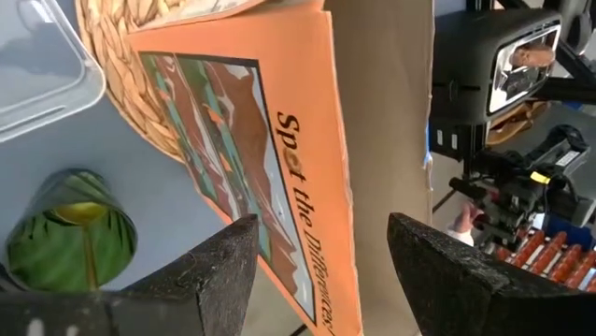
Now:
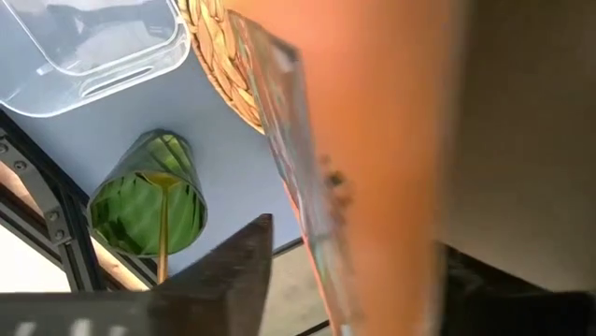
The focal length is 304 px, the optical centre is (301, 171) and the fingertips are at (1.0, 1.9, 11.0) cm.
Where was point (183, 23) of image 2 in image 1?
[91, 66]
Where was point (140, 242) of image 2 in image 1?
[63, 282]
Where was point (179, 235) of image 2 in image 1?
[109, 264]
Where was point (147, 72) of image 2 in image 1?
[59, 111]
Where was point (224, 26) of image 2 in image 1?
[132, 67]
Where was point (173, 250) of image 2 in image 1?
[103, 280]
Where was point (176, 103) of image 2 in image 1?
[87, 141]
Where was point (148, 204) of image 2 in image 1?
[64, 246]
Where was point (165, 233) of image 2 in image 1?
[93, 266]
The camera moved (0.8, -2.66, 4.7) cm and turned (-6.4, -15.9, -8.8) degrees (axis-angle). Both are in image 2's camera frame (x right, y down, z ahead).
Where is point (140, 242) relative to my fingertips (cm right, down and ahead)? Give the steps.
In image 1: (63, 282)
Lens distortion: small
Corrected for the turn = (63, 282) rotated by (6.4, 15.9, 8.8) degrees = (172, 206)
Shift in y = 206 - 242 = -36 px
Pixels from centre = 206 - 171 = 35 px
Depth = (focal length * move down - pixels from centre * move ahead) / shift = (304 * (-2.66) - 35 * 4.7) / (-36) = (-808.64 - 164.5) / (-36) = -973.14 / (-36) = 27.0 cm
Right of the camera = (x - centre x) * depth / focal length = (140 - 301) * 27.0 / 304 = -14.3 cm
Down from the camera = (y - centre y) * depth / focal length = (242 - 171) * 27.0 / 304 = 6.3 cm
Offset = (right, down, depth) - fingertips = (-14.3, 6.3, 27.0) - (1.0, 1.9, 11.0) = (-15.3, 4.4, 16.0) cm
Between the fingers? no
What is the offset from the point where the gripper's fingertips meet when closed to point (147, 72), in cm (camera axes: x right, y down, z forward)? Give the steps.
In image 1: (59, 111)
Lens distortion: small
Corrected for the turn = (59, 111) rotated by (6.4, 15.9, 8.8) degrees = (181, 60)
Shift in x = 181 - 147 = 34 px
Pixels from centre = 181 - 301 = -120 px
Depth = (focal length * move right - pixels from centre * move ahead) / shift = (304 * 0.8 - (-120) * 4.7) / 34 = (243.2 - (-564)) / 34 = 807.2 / 34 = 23.7 cm
Right of the camera: about -12.2 cm
Down from the camera: about -7.8 cm
Offset = (right, down, depth) - fingertips = (-12.2, -7.8, 23.7) - (1.0, 1.9, 11.0) = (-13.2, -9.7, 12.7) cm
Between the fingers? no
